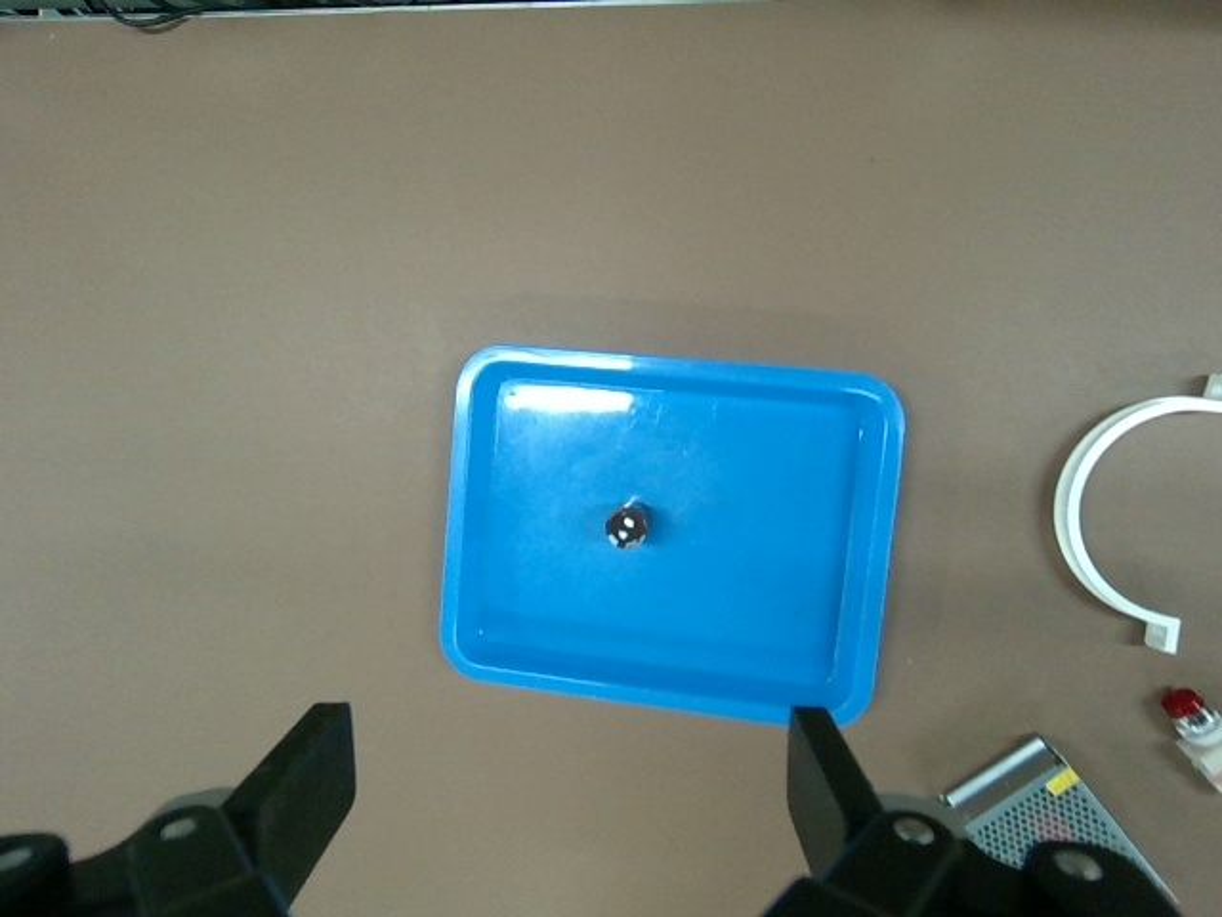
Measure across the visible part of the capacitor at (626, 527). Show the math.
Real size: about 3.5 cm
Opposite edges: (612, 542), (646, 508)
Size in the image = sqrt((646 - 612)^2 + (542 - 508)^2) = 48 px
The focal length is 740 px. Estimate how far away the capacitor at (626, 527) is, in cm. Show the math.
Depth = focal length * real size / size in the image = 740 * 3.5 / 48 = 54.0 cm
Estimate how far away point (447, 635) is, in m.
0.59
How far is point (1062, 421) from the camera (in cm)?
54.0
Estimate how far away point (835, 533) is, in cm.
56.7
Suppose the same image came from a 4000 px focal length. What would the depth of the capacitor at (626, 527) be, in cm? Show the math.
Depth = focal length * real size / size in the image = 4000 * 3.5 / 48 = 291.7 cm
